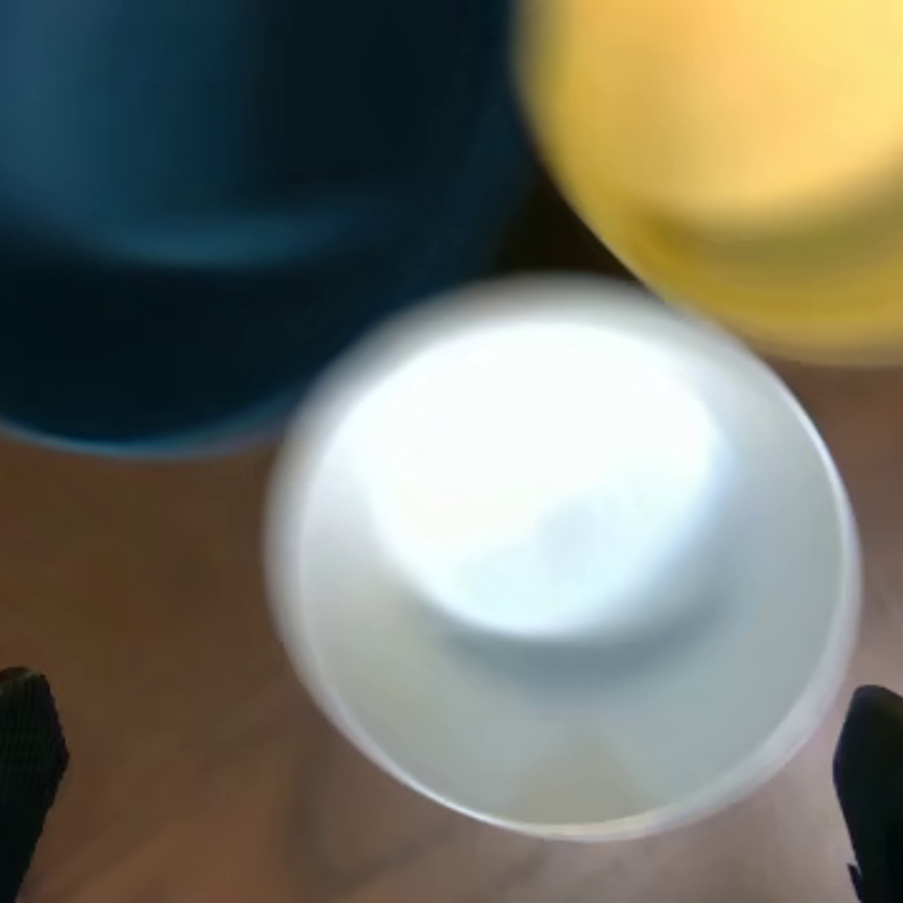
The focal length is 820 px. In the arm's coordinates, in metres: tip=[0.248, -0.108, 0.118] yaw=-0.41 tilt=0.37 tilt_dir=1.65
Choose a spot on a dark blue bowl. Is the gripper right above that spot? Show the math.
Dark blue bowl: at (139, 189)
Where the gripper would land: (524, 527)
Error right in the image: about -0.110 m
Error up in the image: about 0.093 m
Image right, in the arm's axes = (cos(yaw), sin(yaw)) = (cos(-0.41), sin(-0.41)) = (0.917, -0.399)
Image up, in the arm's axes = (-sin(yaw), cos(yaw)) = (0.399, 0.917)
Move = error right * image right + error up * image up = -0.110 * (0.917, -0.399) + 0.093 * (0.399, 0.917) = (-0.064, 0.129) m
Goal = tip + move = (0.248, -0.108) + (-0.064, 0.129) = (0.184, 0.021) m
Length of the move = sqrt((-0.064)^2 + 0.129^2) = 0.144 m
Lined up (within 0.02 m)? 0.144 >= 0.02, so no
